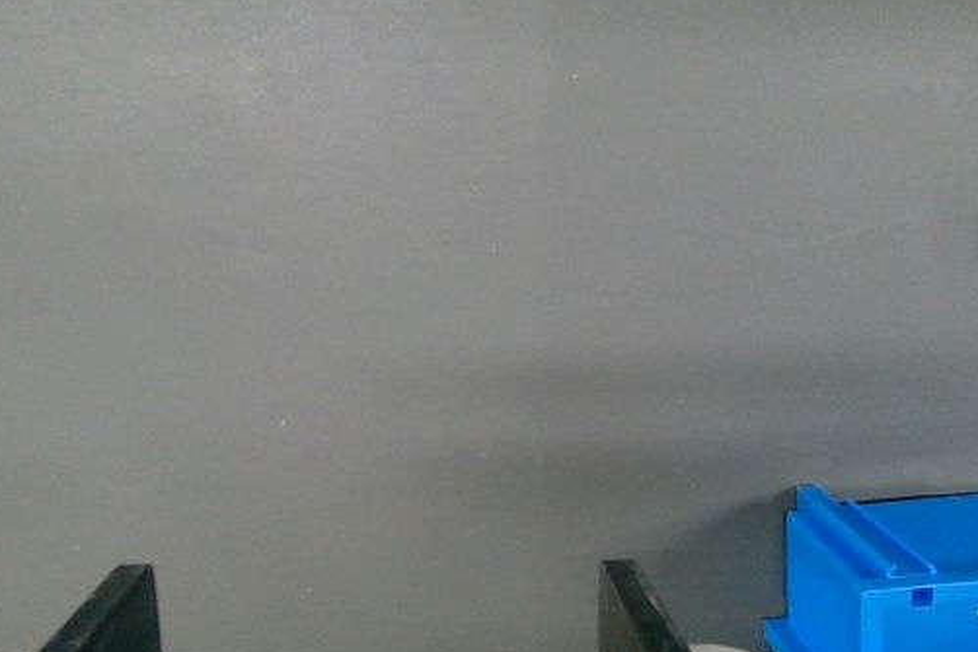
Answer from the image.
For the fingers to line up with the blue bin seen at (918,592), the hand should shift 30.6cm to the right.
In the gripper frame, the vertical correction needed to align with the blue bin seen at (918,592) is 12.3cm down.
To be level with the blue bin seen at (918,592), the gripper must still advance 27.8cm.
